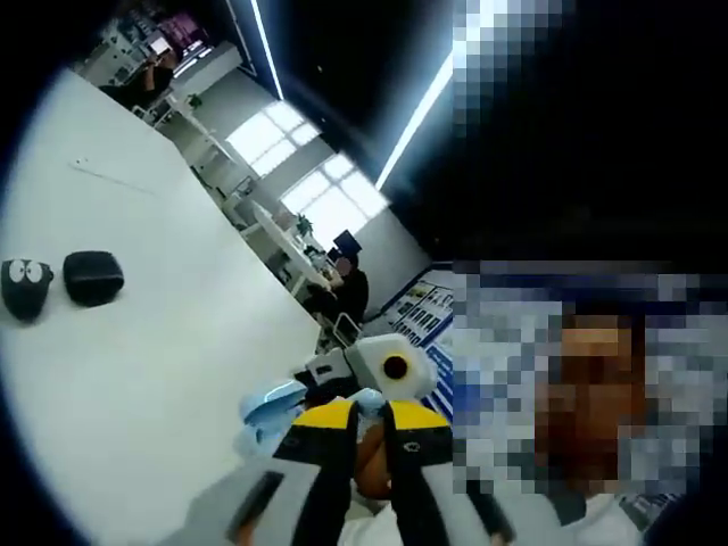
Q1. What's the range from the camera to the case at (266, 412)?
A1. 114 millimetres

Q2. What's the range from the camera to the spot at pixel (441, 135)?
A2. 2301 millimetres

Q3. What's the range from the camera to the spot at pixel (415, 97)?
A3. 2012 millimetres

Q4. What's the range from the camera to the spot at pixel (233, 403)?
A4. 243 millimetres

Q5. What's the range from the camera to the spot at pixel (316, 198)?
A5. 4630 millimetres

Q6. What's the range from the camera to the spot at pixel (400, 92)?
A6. 2088 millimetres

